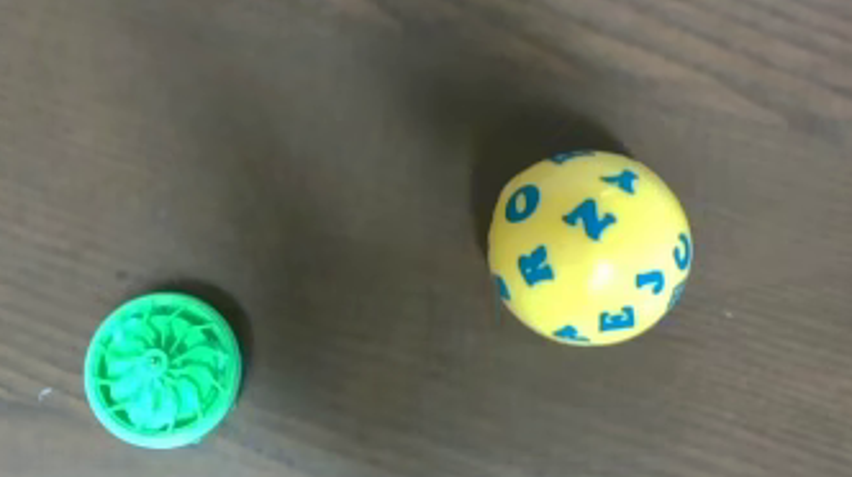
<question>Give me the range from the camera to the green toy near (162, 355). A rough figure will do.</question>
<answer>approx. 11 inches</answer>
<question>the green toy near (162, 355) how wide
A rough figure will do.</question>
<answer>approx. 2 inches</answer>
